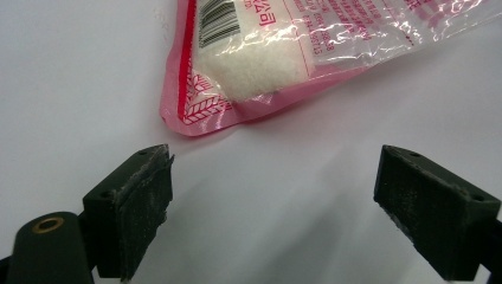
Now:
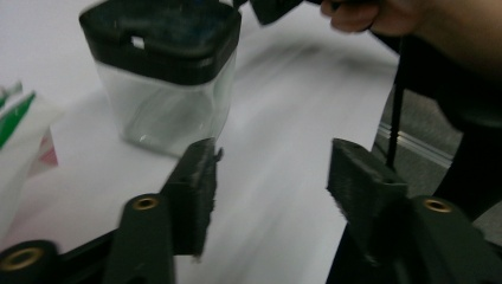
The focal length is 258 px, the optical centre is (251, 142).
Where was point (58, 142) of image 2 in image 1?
out of view
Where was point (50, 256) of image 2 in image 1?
on the gripper
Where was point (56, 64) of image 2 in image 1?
out of view
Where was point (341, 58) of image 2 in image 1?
out of view
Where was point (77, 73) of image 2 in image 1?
out of view
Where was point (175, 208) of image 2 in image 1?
on the gripper
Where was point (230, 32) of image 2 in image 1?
out of view
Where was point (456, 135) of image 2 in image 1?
out of view
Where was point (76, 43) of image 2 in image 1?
out of view
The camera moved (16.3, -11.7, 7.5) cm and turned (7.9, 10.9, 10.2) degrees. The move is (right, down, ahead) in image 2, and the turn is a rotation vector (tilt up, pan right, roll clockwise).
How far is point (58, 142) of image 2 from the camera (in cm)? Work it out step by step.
Same point in image 1: out of view, so can't triangulate
Depth ~ 18.8 cm
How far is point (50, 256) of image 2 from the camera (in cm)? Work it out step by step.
Same point in image 1: it moves with the camera, so can't triangulate
Depth ~ 5.1 cm
